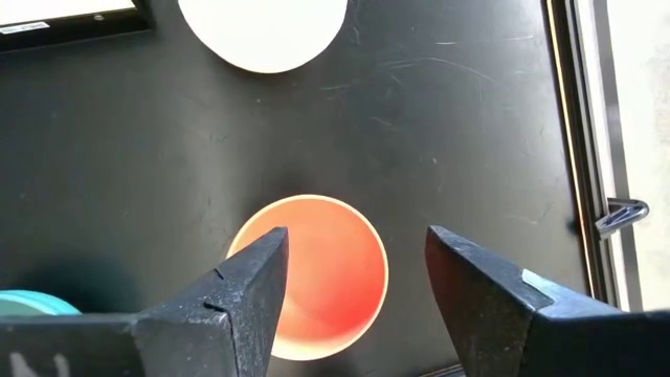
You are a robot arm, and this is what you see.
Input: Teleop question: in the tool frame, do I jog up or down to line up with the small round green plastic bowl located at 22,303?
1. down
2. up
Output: 1
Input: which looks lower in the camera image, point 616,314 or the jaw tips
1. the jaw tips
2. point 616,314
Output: 2
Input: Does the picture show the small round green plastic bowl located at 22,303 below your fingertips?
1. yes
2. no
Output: 1
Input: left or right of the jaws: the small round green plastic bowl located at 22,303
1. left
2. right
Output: 1
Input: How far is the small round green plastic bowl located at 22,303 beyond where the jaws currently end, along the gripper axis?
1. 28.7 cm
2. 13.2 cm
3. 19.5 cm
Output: 2
